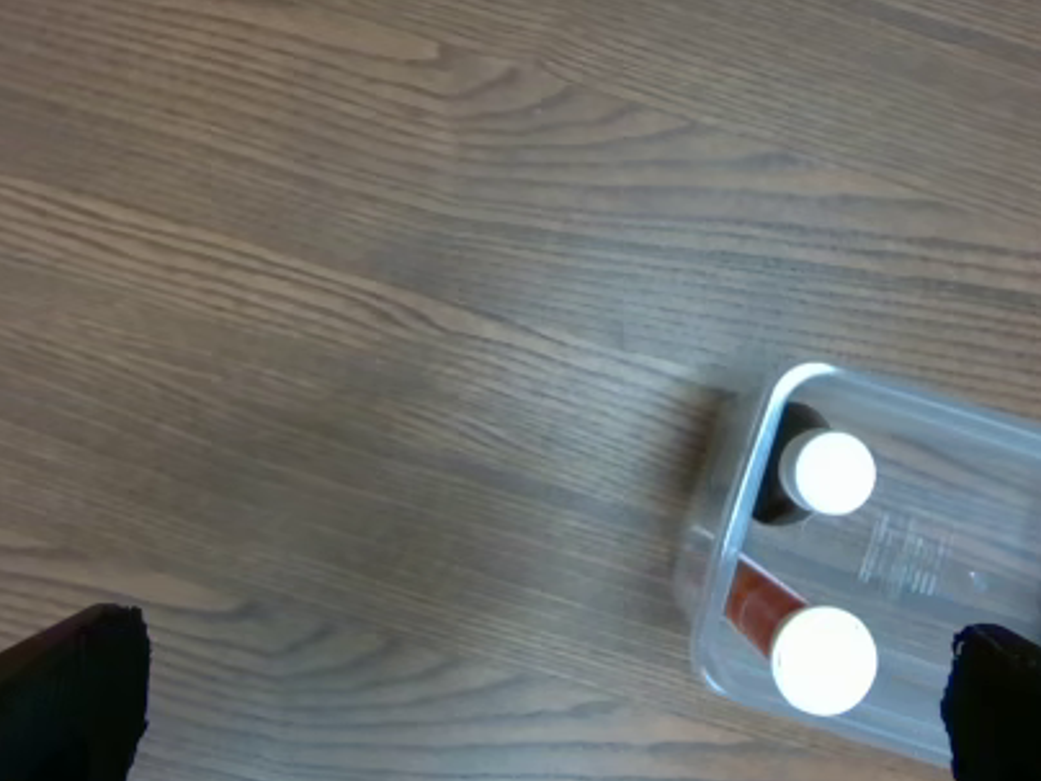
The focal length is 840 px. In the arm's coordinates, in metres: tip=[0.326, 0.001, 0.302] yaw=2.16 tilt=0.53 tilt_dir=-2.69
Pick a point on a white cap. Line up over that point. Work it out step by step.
White cap: pixel (825, 653)
Going straight down, the gripper lands at: (488, 470)
Error right in the image ≈ 0.105 m
Error up in the image ≈ -0.048 m
Image right, in the arm's axes = (cos(yaw), sin(yaw)) = (cos(2.16), sin(2.16)) = (-0.556, 0.831)
Image up, in the arm's axes = (-sin(yaw), cos(yaw)) = (-0.831, -0.556)
Move = error right · image right + error up · image up = 0.105 · (-0.556, 0.831) + (-0.048) · (-0.831, -0.556) = (-0.018, 0.114) m
Target = tip + move = (0.326, 0.001) + (-0.018, 0.114) = (0.308, 0.115) m
Distance to move = √((-0.018)² + 0.114²) = 0.115 m
Lined up already (within 0.02 m)? 0.115 ≥ 0.02, so no
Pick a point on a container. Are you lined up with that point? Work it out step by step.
Container: pixel (980, 537)
Going straight down, the gripper lands at: (488, 470)
Error right in the image ≈ 0.246 m
Error up in the image ≈ -0.032 m
Image right, in the arm's axes = (cos(yaw), sin(yaw)) = (cos(2.16), sin(2.16)) = (-0.556, 0.831)
Image up, in the arm's axes = (-sin(yaw), cos(yaw)) = (-0.831, -0.556)
Move = error right · image right + error up · image up = 0.246 · (-0.556, 0.831) + (-0.032) · (-0.831, -0.556) = (-0.110, 0.222) m
Target = tip + move = (0.326, 0.001) + (-0.110, 0.222) = (0.216, 0.223) m
Distance to move = √((-0.110)² + 0.222²) = 0.248 m
Lined up (within 0.02 m)? 0.248 ≥ 0.02, so no
